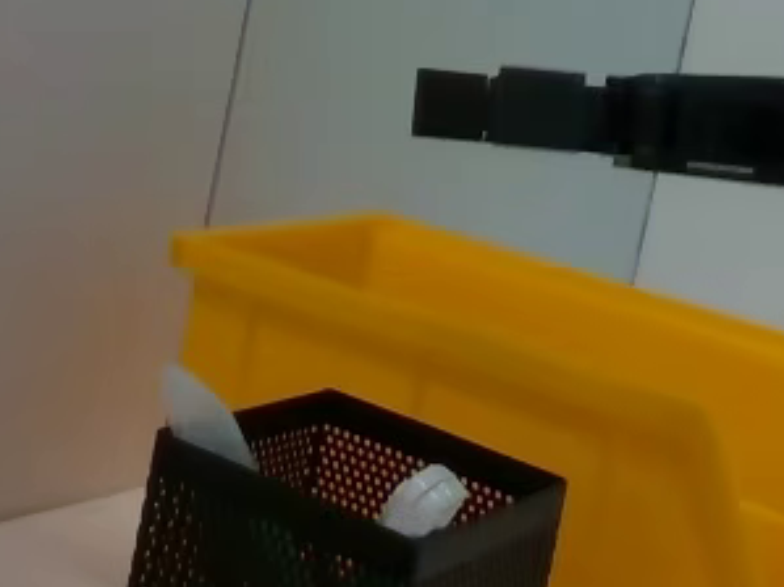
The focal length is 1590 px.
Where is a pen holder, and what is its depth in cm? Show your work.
Pixel: (339, 559)
Edge pixels: (137, 538), (554, 538)
Span in pixels = 554 − 137 = 417 px
Real span ≈ 9.5 cm
Distance from the camera = focal length × real span / span in pixels = 1590 × 9.5 / 417 = 36.2 cm
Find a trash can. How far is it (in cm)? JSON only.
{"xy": [614, 386], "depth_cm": 44.3}
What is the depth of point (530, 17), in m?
0.800
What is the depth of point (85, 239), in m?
0.570
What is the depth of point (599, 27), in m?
0.864
